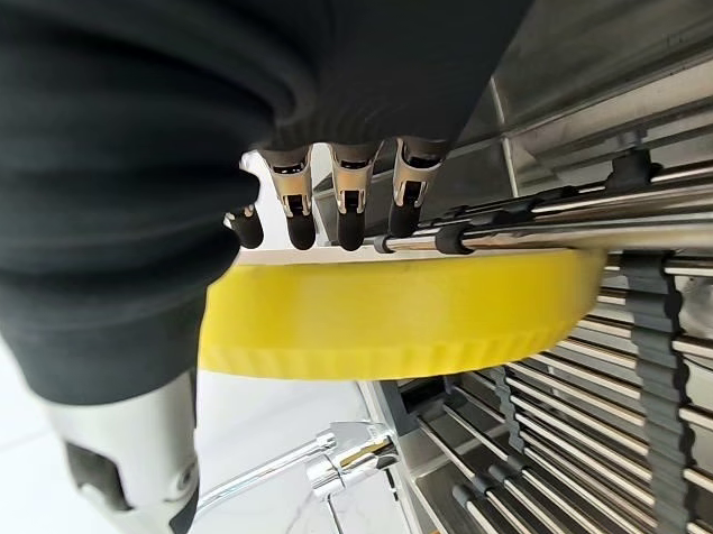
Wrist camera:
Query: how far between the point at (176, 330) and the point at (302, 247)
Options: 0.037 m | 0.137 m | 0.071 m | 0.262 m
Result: 0.137 m
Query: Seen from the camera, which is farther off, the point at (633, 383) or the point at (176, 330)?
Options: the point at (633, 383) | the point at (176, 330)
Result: the point at (633, 383)
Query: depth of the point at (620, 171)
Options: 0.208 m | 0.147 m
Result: 0.147 m
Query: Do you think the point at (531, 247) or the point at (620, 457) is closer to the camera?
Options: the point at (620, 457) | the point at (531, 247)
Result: the point at (531, 247)
